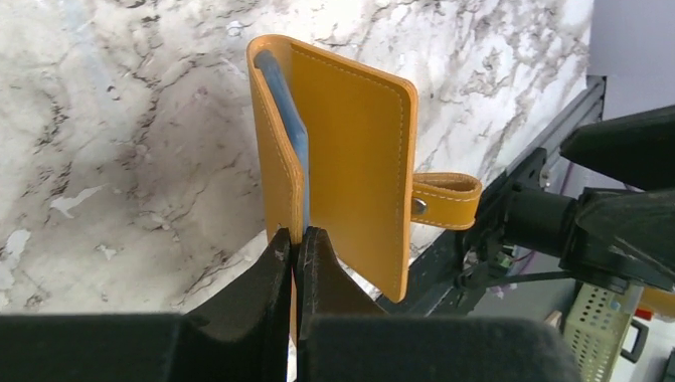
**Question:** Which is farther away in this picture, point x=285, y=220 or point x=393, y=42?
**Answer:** Point x=393, y=42.

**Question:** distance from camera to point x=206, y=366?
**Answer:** 4.1 cm.

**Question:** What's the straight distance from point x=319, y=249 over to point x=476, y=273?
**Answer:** 36.4 cm.

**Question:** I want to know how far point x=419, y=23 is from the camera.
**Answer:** 29.1 cm.

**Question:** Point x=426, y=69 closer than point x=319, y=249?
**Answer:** No.

